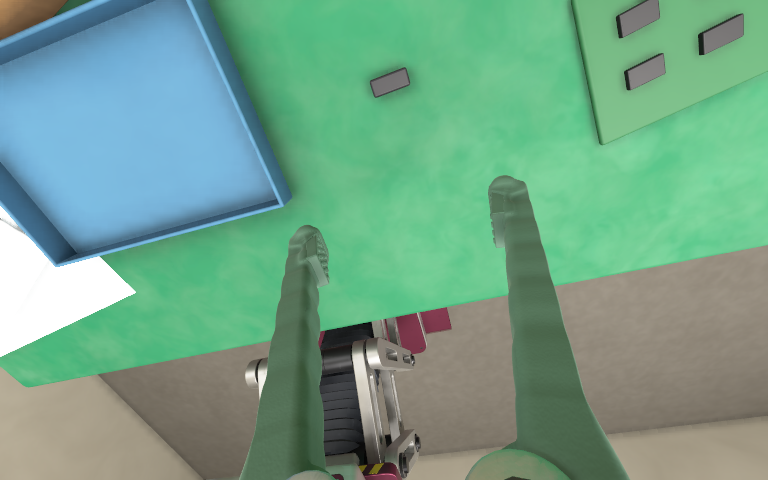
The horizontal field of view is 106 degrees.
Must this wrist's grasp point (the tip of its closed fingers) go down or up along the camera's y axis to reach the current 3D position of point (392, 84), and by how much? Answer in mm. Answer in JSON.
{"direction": "up", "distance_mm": 116}

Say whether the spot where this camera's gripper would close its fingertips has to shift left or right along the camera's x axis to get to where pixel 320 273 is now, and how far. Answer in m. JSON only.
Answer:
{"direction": "left", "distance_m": 0.043}

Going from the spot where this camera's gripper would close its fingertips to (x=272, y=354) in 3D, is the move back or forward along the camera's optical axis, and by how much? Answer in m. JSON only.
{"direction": "back", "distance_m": 0.085}

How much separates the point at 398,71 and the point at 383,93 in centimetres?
2.0

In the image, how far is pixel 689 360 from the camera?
1389mm

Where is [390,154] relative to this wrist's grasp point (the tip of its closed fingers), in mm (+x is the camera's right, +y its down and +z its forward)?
(-5, -69, 103)

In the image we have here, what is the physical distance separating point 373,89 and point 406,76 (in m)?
0.029

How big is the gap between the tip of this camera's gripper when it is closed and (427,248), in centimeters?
15.2

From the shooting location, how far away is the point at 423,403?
5.252ft

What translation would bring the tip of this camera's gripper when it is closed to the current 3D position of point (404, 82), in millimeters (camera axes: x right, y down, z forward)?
(6, -118, 68)

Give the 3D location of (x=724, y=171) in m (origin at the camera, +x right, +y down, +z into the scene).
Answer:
(0.315, -0.063, 0.271)

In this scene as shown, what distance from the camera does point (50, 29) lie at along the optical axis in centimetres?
22.1

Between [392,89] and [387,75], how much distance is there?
0.011 metres

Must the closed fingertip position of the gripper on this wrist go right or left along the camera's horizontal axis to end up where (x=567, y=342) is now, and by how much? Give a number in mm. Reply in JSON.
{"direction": "right", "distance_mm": 29}

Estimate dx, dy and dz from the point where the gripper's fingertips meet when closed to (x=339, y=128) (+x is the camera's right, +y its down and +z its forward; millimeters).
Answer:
(-52, -90, 94)

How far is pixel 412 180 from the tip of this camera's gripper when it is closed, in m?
0.123

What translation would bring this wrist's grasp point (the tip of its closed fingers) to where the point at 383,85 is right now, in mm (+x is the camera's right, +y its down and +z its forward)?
(-12, -116, 70)

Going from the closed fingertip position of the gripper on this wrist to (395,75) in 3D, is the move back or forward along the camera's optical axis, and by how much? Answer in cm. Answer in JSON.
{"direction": "forward", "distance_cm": 6.6}

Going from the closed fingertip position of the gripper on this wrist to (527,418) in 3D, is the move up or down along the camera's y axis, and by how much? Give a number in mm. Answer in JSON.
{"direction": "down", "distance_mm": 44}

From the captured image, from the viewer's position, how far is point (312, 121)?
26.5 cm
